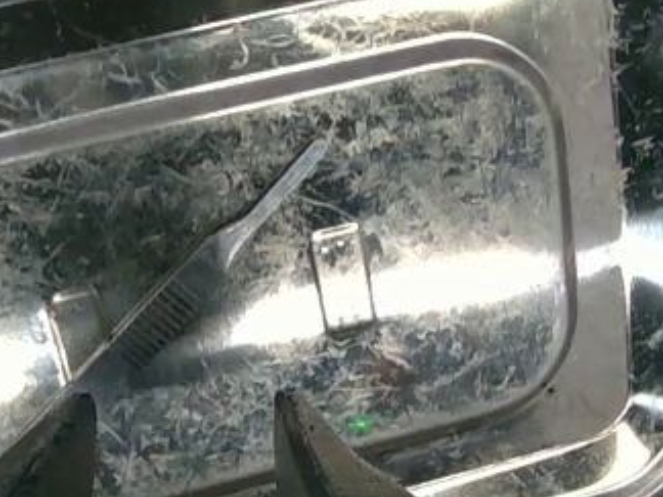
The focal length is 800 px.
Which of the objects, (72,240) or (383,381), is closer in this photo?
(72,240)

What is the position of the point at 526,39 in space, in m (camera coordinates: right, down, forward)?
(0.041, -0.044, 0.178)

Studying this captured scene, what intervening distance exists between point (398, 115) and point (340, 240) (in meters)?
0.029

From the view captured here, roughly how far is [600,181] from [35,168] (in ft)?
0.412

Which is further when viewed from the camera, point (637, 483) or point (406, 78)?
point (637, 483)

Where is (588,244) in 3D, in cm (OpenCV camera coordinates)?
(5.9, -0.1, 19.4)

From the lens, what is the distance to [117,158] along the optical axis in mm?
162

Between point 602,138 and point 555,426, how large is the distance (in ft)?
0.233

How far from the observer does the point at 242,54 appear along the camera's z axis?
0.538 feet

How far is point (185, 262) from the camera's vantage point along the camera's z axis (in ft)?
0.560

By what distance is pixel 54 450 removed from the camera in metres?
0.106

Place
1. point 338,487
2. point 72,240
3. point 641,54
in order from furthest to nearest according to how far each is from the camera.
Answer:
point 641,54
point 72,240
point 338,487

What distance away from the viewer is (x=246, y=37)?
163 mm

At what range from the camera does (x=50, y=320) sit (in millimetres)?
166

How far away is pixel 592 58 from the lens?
183mm

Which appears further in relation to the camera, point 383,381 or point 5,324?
point 383,381

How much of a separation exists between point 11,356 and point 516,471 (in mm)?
126

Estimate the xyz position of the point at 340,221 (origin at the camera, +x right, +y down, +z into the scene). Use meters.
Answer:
(0.002, -0.006, 0.177)

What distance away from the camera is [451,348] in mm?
192

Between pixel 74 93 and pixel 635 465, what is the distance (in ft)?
0.542

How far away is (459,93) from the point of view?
177 mm

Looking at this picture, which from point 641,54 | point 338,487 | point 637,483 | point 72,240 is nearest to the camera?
point 338,487

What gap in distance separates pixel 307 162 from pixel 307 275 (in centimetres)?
2.5
